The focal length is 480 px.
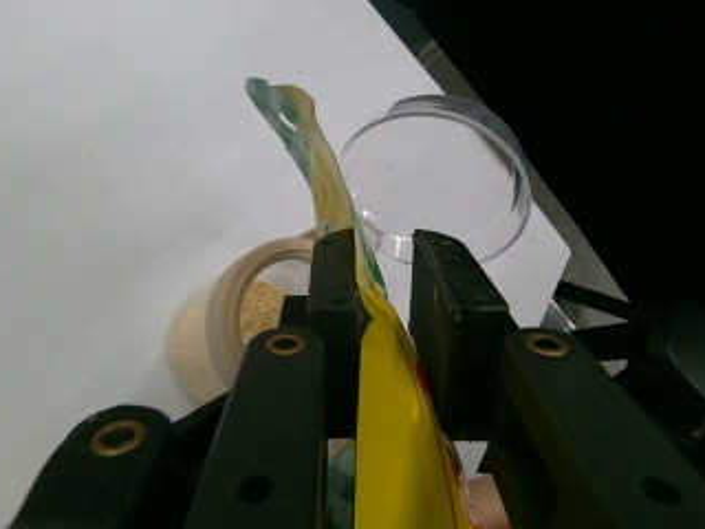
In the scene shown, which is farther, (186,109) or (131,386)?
(186,109)

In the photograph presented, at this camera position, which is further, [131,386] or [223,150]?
[223,150]

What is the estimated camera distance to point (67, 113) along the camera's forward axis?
0.863 feet

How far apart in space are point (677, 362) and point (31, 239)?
0.434 m

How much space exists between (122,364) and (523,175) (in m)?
0.216

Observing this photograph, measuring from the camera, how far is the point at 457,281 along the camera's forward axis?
0.087m

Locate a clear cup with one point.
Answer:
(441, 175)

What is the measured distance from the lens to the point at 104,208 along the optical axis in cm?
26.2

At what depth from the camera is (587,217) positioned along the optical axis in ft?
4.123

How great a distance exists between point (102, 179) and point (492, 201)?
0.694ft

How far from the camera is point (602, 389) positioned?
0.214ft

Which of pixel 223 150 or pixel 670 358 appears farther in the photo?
pixel 670 358

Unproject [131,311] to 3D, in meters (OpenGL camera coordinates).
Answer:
(-0.121, -0.026, -0.257)

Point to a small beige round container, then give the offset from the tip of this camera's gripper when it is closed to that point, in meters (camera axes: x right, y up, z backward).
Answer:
(230, 331), offset (-0.056, -0.025, -0.080)

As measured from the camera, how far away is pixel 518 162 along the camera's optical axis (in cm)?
17.6

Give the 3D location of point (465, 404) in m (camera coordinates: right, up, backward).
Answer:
(0.019, -0.024, -0.083)

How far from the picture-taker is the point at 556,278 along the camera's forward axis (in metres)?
0.470

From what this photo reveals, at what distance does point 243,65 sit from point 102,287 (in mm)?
184

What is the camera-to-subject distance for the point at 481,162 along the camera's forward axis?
0.185 m
